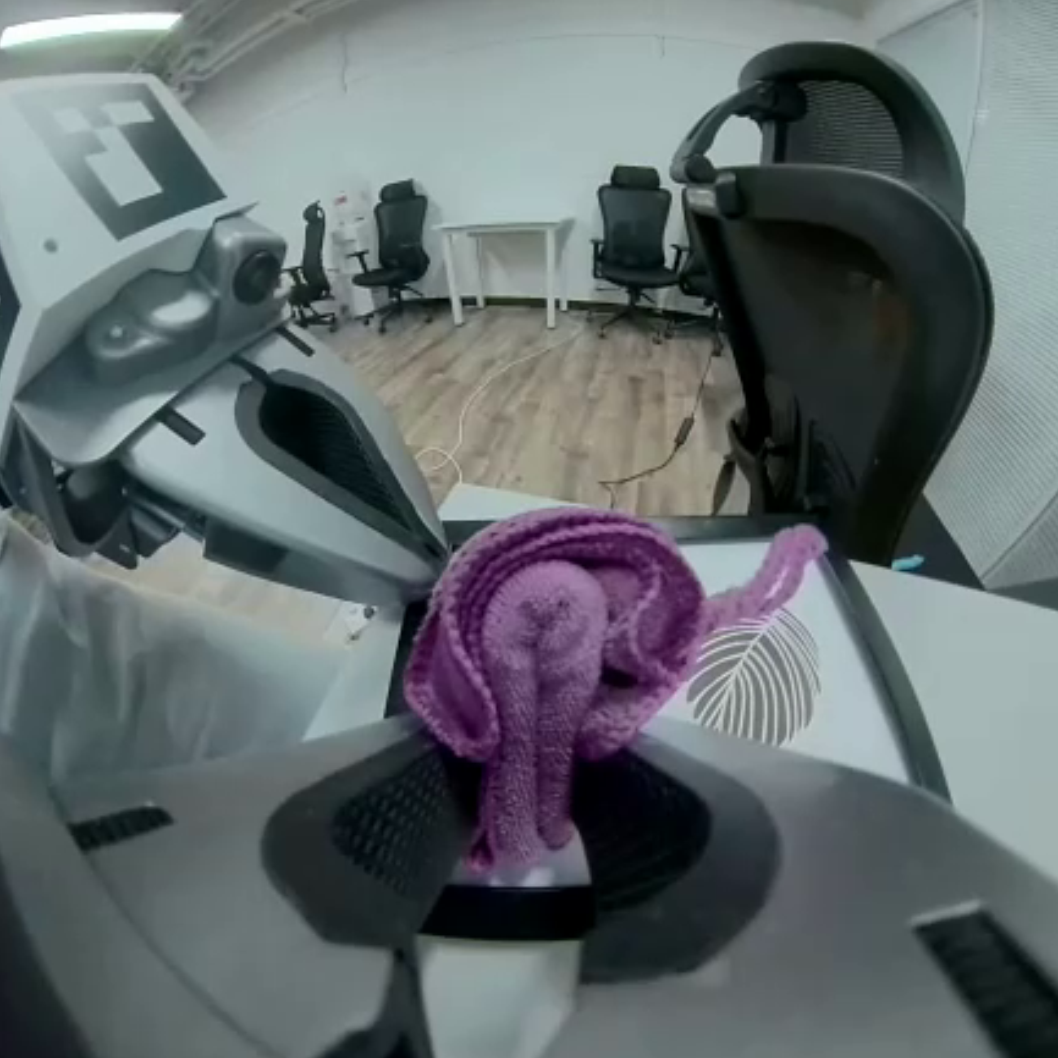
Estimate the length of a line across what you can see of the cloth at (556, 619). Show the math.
Real size ≈ 6.0 cm
Opposite edges: (470, 540), (655, 710)
Apparent size = sqrt((655 - 470)^2 + (710 - 540)^2) = 251 px
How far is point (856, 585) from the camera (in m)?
0.140
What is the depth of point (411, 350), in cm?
231.0
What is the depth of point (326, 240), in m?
2.604
